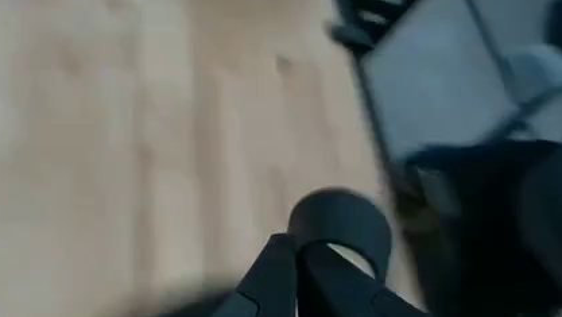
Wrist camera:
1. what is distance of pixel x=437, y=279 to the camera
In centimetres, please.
37.9 centimetres.
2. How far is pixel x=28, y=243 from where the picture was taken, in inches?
10.5 inches.
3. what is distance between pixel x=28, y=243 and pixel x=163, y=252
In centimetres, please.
8.7 centimetres.
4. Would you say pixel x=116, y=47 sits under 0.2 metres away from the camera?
No.
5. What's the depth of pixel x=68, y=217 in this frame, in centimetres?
28.5 centimetres.
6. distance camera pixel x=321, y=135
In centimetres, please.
42.4 centimetres.
